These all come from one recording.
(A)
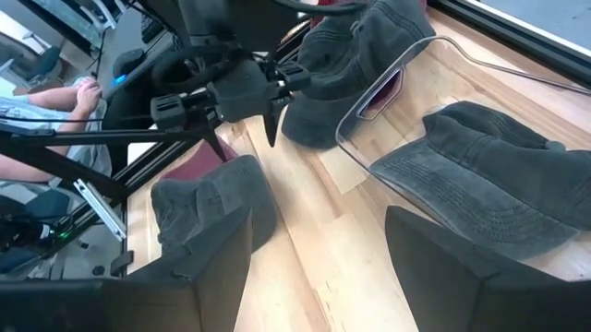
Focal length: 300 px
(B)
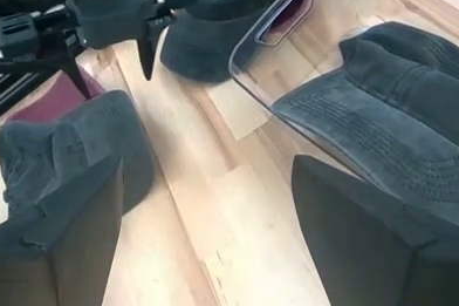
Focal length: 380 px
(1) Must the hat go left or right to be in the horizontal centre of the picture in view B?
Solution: Left
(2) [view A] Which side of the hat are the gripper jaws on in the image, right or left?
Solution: Left
